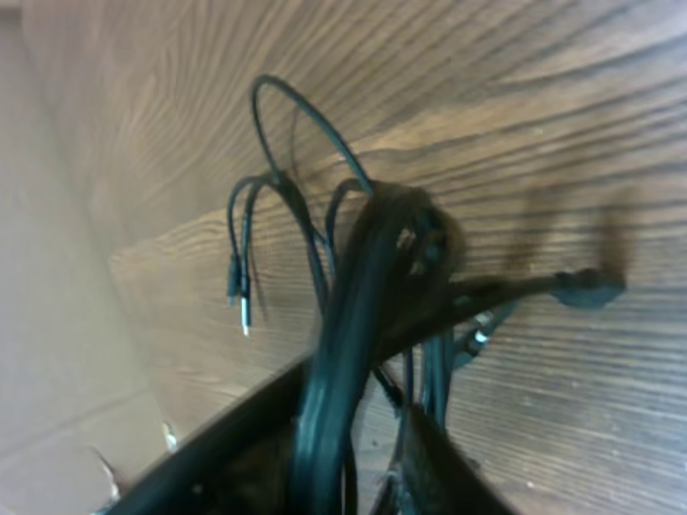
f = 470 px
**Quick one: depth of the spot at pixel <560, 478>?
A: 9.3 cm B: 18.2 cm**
B

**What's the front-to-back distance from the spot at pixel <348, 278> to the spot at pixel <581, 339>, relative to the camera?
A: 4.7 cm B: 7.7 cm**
B

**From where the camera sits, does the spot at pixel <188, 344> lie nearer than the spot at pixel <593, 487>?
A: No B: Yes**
A

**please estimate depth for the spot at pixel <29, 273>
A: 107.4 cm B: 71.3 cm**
B

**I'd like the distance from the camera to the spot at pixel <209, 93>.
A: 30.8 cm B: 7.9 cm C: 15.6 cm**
A

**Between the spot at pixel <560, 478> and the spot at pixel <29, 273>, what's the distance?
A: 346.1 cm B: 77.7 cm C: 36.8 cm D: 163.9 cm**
B

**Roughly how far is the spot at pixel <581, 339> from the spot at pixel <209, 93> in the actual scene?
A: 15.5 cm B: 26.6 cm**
B

